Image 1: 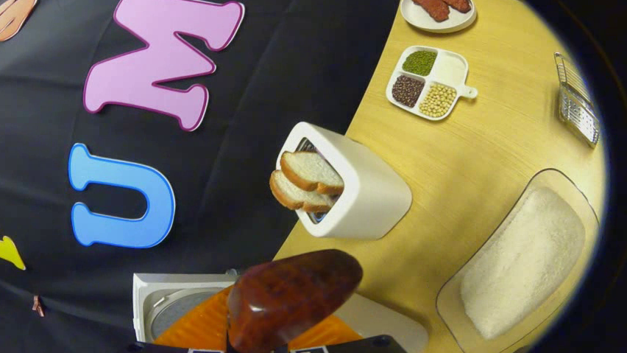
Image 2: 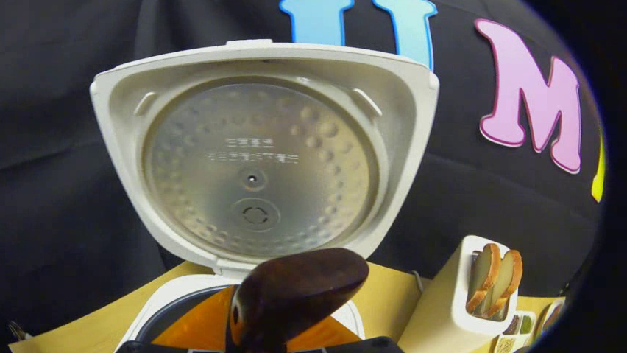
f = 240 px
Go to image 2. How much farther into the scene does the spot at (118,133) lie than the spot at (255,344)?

Looks like 56 mm.

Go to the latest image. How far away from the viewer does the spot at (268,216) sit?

It's about 191 mm away.

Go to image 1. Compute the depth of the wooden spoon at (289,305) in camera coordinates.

69 mm or so.

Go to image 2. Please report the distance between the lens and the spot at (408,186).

That's 168 mm.

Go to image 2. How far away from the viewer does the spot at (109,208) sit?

Estimated at 474 mm.

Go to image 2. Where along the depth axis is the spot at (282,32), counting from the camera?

About 405 mm from the camera.

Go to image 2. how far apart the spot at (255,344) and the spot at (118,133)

Approximately 169 mm.

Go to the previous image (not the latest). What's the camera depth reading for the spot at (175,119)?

The depth is 433 mm.

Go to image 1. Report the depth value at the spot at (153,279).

235 mm.

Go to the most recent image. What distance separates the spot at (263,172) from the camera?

Close to 165 mm.

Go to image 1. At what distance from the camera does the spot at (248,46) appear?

Close to 441 mm.

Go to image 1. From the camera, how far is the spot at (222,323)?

Depth: 83 mm.

